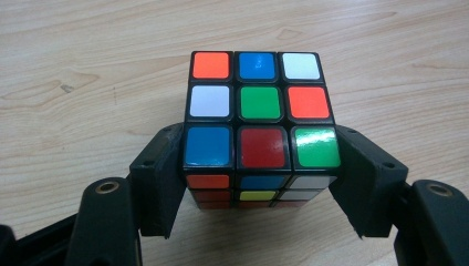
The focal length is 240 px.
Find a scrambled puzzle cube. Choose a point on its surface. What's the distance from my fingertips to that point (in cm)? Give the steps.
Where the fingertips would meet: at (254, 149), depth: about 11.4 cm
Scrambled puzzle cube: at (261, 157), depth: about 8.0 cm
Forward = object depth - fingertip depth = 8.0 - 11.4 = -3.4 cm
Right of the fingertips: about -0.1 cm
Down from the fingertips: about 0.1 cm
Distance = sqrt(forward^2 + right^2 + down^2) = sqrt((-3.4)^2 + (-0.1)^2 + 0.1^2) = 3.4 cm
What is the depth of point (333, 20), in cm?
20.0
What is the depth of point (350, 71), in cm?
17.4
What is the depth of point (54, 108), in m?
0.155
